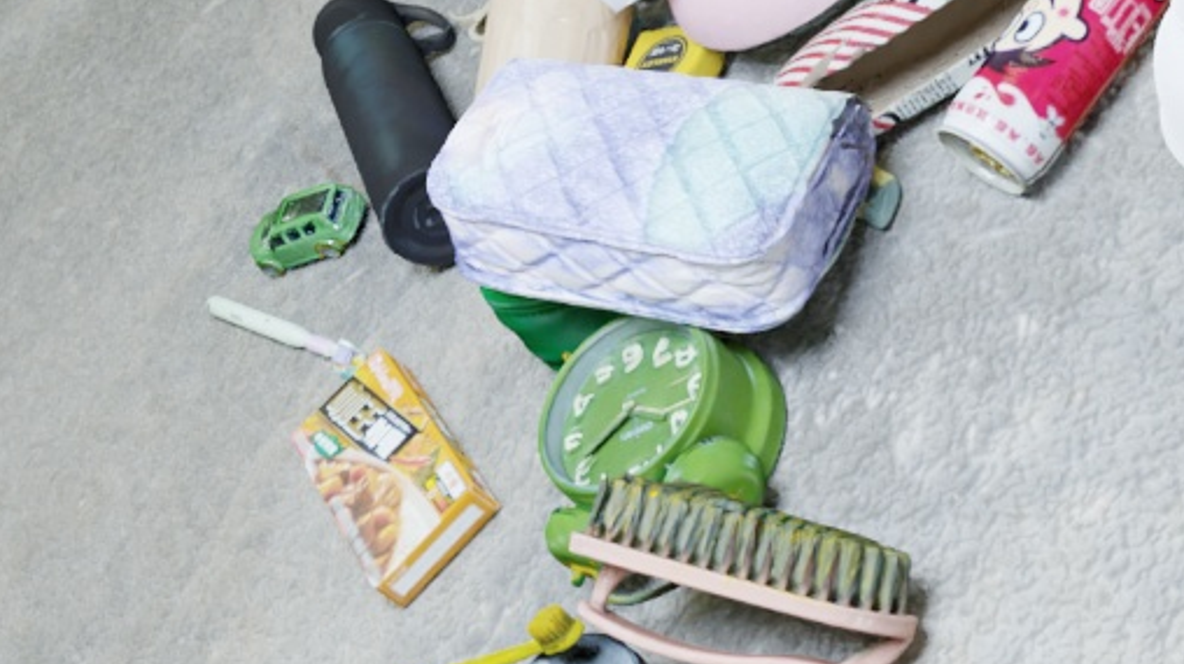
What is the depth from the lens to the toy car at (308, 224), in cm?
134.6
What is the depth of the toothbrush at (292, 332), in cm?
130.9
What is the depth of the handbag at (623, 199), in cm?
103.5
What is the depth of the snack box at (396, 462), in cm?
115.2
